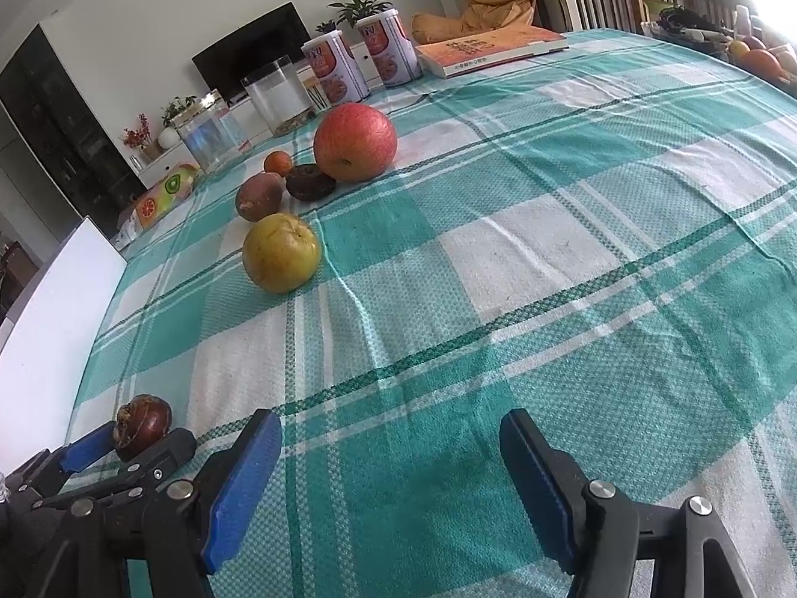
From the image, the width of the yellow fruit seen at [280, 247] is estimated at 47 mm.
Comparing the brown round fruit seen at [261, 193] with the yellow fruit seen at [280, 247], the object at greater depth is the brown round fruit.
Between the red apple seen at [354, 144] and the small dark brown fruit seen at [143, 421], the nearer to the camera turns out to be the small dark brown fruit.
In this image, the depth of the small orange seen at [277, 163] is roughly 368 mm.
